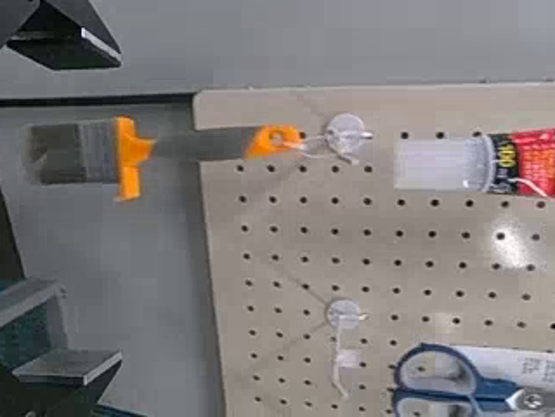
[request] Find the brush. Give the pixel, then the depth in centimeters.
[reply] (110,153), 29.8 centimeters
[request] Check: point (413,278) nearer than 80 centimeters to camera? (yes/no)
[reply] Yes
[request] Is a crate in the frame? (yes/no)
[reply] No
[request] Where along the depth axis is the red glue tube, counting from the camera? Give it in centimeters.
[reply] Around 20.4 centimeters
